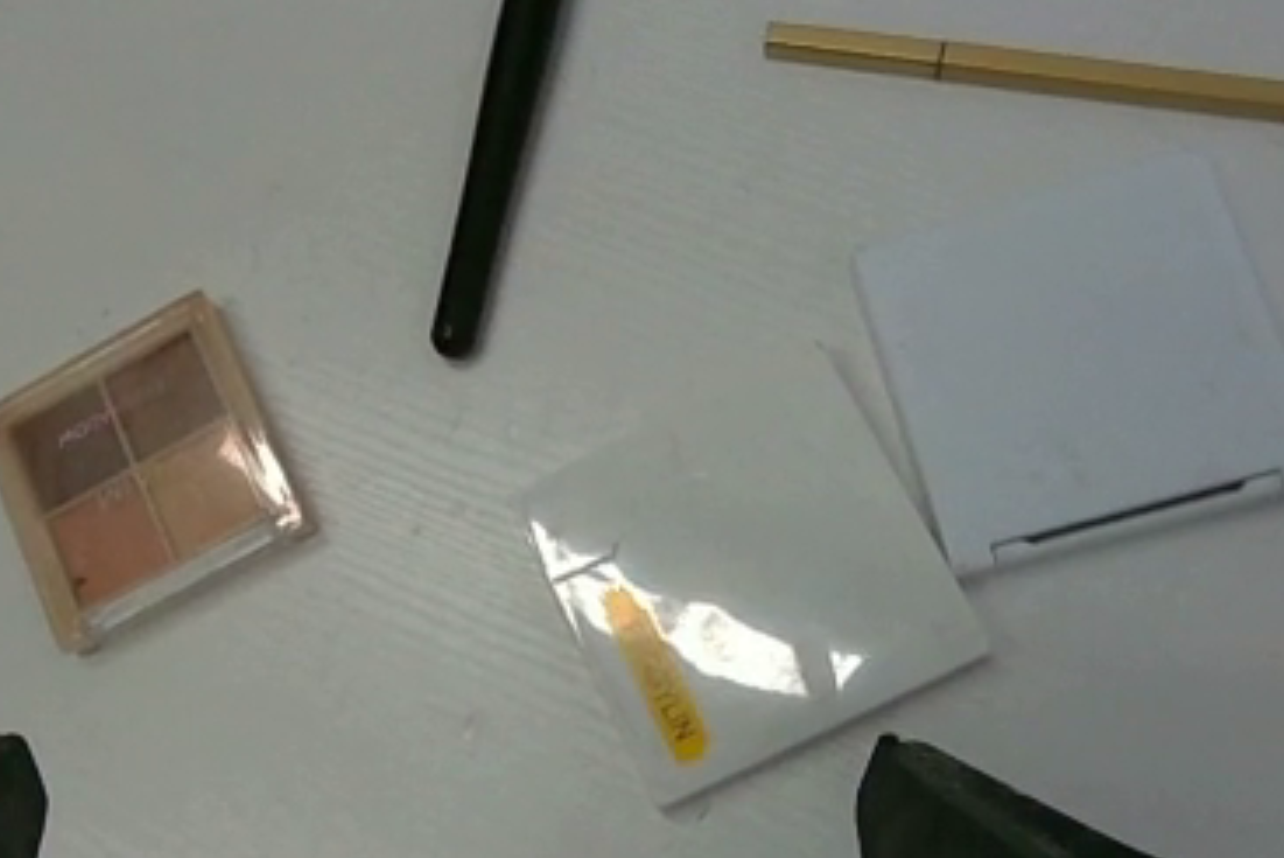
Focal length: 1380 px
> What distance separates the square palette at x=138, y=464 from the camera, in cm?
about 33.5 cm
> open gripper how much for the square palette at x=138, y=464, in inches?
about 2.7 in
